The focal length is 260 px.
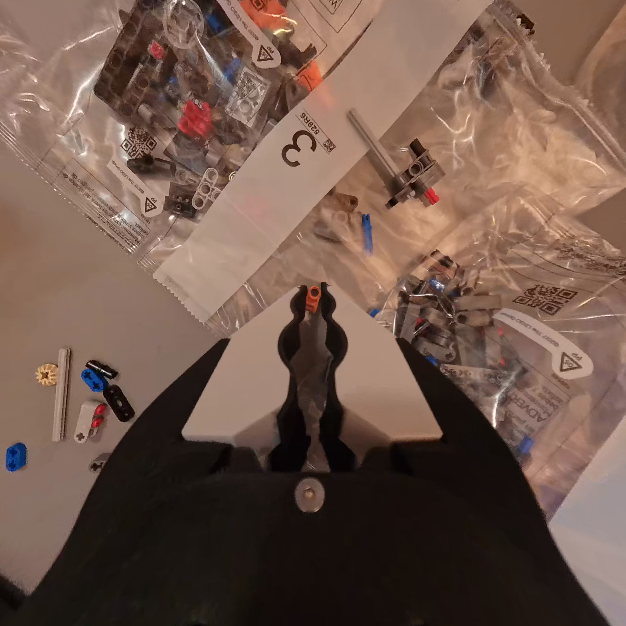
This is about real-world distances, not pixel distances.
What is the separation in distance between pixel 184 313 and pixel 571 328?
0.19 meters

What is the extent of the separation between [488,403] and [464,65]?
0.526 feet

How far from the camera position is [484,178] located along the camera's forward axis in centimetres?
14.2

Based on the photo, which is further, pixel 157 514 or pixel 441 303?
pixel 441 303

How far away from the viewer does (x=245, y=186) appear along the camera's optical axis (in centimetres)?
14.0

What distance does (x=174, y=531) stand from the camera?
0.04m

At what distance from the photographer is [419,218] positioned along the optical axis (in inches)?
6.02

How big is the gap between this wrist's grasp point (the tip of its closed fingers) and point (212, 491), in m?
0.12

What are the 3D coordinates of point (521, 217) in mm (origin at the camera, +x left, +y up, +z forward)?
(-106, 49, 134)

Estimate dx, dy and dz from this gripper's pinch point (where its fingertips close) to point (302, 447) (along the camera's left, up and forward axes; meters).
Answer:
(0.007, -0.097, 0.007)

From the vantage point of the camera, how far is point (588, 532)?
0.09m

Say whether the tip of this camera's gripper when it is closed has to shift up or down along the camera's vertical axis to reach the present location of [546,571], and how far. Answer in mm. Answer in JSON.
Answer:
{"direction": "down", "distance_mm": 58}

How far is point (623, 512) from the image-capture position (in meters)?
0.09

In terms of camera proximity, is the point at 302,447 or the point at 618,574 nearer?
the point at 618,574

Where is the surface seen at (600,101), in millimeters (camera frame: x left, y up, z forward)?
(-165, 122, 151)

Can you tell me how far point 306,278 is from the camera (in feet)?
0.51

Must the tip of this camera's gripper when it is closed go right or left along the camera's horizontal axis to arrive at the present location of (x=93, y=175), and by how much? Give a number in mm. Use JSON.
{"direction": "left", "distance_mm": 123}

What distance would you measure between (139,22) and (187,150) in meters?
0.06

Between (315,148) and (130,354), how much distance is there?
15.8cm

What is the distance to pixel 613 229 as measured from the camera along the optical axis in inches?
6.17

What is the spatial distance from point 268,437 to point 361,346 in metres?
0.04

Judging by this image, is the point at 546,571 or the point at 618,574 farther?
the point at 618,574

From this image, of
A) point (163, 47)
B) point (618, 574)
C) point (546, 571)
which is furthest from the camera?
point (163, 47)

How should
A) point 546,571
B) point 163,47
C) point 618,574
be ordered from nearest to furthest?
point 546,571 < point 618,574 < point 163,47

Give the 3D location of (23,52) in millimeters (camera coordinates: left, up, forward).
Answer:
(159, 142, 144)

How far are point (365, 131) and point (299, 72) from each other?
0.149ft

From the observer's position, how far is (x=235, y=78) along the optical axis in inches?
5.43
